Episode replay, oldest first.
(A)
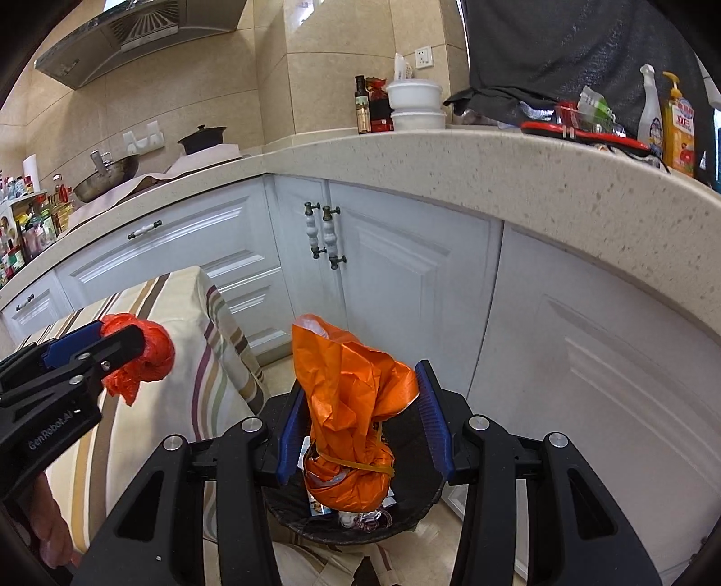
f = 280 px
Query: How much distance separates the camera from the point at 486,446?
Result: The point at 486,446 has a depth from the camera of 6.4 centimeters.
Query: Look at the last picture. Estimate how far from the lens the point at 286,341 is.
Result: The depth at the point at 286,341 is 105.5 centimeters.
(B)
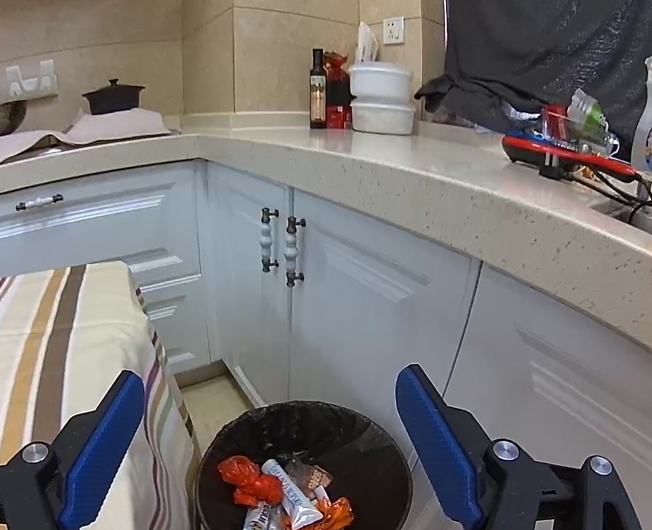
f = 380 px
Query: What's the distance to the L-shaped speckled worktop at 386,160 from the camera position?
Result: The L-shaped speckled worktop at 386,160 is at a depth of 40.2 centimeters.
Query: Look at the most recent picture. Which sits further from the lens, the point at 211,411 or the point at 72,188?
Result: From the camera's viewpoint, the farther of the point at 72,188 and the point at 211,411 is the point at 211,411.
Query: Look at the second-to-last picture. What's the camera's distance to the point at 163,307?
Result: From the lens, the point at 163,307 is about 34.9 centimeters away.
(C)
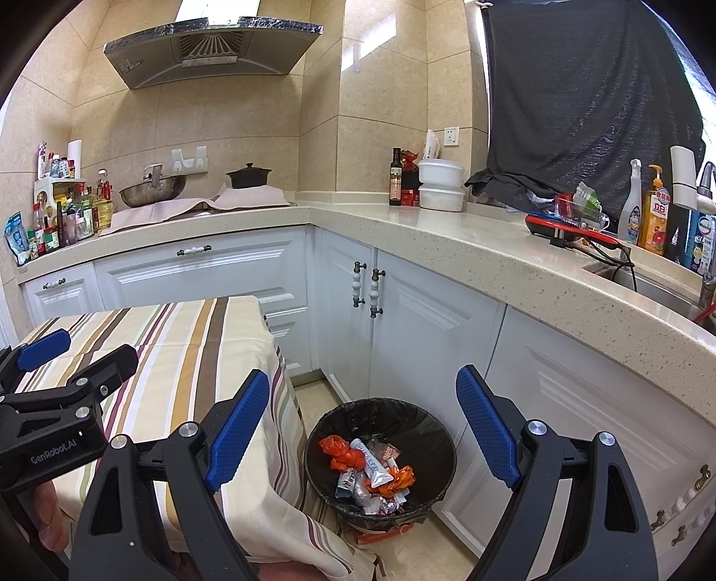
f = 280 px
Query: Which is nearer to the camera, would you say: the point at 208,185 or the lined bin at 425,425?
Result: Of the point at 208,185 and the lined bin at 425,425, the one in front from the camera's view is the lined bin at 425,425.
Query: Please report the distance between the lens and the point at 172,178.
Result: The photo places the point at 172,178 at a depth of 77.6 centimeters.
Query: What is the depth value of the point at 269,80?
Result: The camera sees the point at 269,80 at a depth of 104.2 centimeters.
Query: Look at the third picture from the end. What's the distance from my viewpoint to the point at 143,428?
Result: The camera sees the point at 143,428 at a depth of 17.2 centimeters.
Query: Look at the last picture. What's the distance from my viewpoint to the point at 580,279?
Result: The camera is separated from the point at 580,279 by 22.8 centimeters.
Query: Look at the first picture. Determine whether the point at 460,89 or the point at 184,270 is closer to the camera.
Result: Comparing the point at 460,89 with the point at 184,270, the nearer to the camera is the point at 184,270.
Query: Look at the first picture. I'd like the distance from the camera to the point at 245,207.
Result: Relative to the camera, the point at 245,207 sits at a depth of 74.3 centimeters.
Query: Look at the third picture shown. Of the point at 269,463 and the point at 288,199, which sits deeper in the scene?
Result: Between the point at 288,199 and the point at 269,463, the one that lies farther from the camera is the point at 288,199.
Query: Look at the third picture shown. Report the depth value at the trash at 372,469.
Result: The distance from the camera to the trash at 372,469 comes out to 45.7 centimeters.
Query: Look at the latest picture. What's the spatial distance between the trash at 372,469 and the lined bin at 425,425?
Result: The distance from the trash at 372,469 to the lined bin at 425,425 is 13.9 centimeters.
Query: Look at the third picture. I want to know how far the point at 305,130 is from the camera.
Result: The camera sees the point at 305,130 at a depth of 116.5 centimeters.
